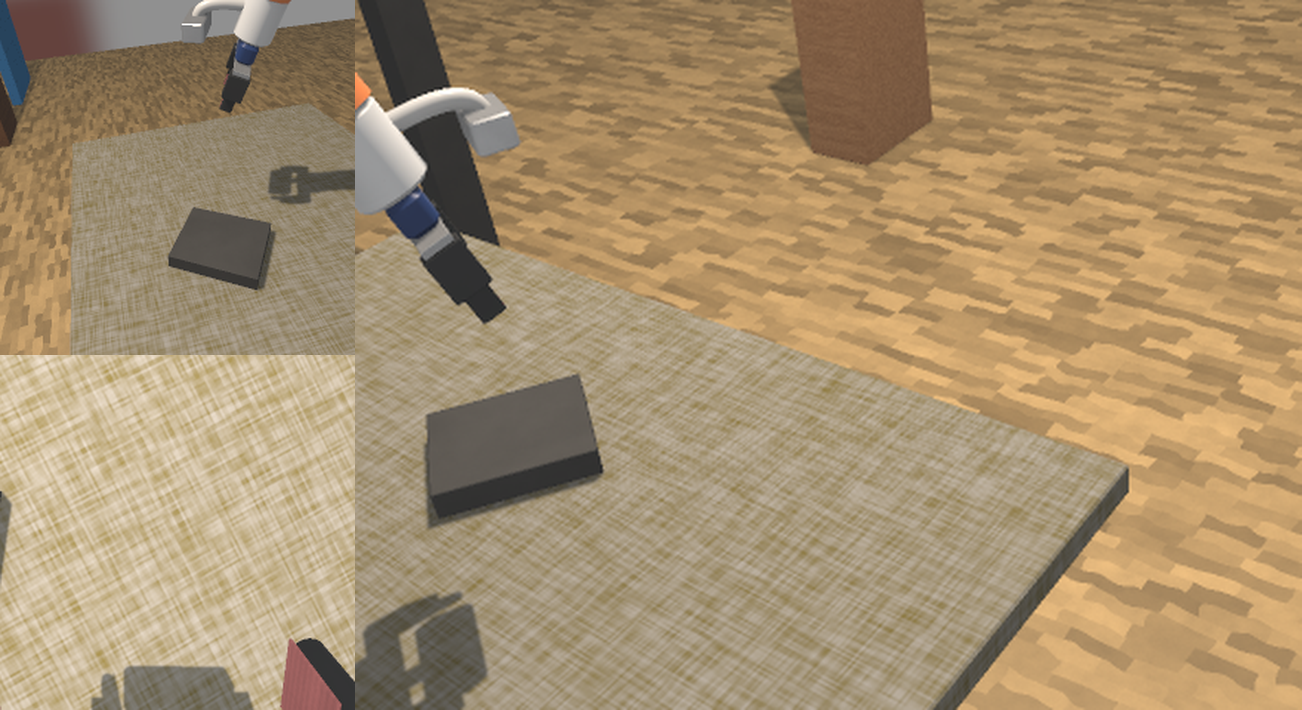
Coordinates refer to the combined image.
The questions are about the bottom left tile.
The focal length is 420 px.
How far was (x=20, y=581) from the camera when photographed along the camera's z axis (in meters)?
0.283

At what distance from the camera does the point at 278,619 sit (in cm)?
35.2

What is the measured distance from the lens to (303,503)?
35.5 centimetres

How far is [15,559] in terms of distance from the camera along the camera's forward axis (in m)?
0.281

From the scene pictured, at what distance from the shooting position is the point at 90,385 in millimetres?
292

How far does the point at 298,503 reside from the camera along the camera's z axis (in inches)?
13.91

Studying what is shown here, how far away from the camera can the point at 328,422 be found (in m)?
0.359

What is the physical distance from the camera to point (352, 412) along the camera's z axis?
14.38 inches
